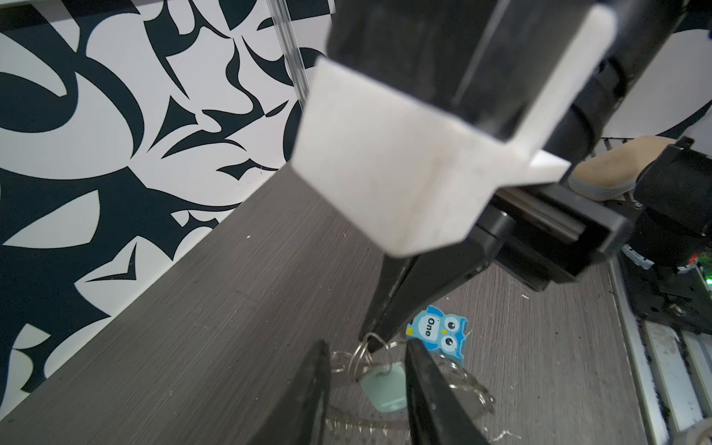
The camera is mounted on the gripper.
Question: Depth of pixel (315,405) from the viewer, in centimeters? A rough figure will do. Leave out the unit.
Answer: 8

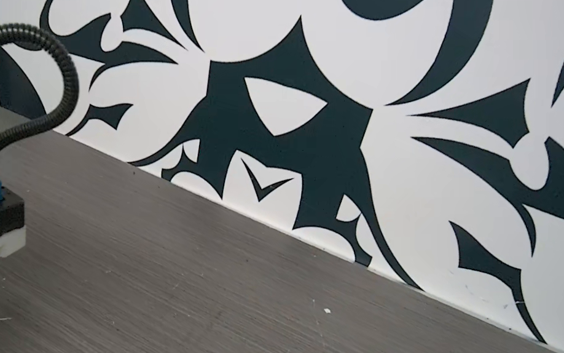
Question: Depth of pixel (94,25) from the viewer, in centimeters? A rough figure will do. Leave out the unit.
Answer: 65

